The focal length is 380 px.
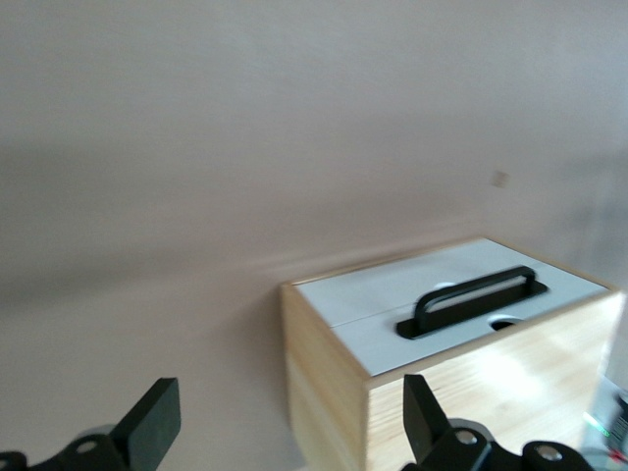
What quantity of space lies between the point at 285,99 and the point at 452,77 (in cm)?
22.6

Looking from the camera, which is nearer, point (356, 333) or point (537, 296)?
point (356, 333)

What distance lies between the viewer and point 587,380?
45.0 cm

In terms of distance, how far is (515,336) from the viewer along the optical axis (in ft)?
1.180

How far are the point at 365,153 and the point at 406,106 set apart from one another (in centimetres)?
7.8

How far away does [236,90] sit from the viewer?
381 mm

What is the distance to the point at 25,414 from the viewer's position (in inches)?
15.79

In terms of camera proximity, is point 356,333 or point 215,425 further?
point 215,425

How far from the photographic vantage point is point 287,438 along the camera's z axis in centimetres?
57.2

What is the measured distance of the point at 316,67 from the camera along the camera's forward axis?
1.332 feet

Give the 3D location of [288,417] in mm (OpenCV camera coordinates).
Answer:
(-41, 262, 558)

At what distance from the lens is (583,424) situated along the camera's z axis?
1.593 ft

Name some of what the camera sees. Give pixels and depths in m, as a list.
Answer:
- handle (478, 298): 0.410 m

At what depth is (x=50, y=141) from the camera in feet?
1.090

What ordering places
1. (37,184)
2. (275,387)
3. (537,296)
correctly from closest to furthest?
(37,184) → (537,296) → (275,387)

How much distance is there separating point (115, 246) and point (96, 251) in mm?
17

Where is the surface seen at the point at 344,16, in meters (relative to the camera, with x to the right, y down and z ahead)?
(0.029, -0.237, 0.400)

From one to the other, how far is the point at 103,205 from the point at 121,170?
3.9cm
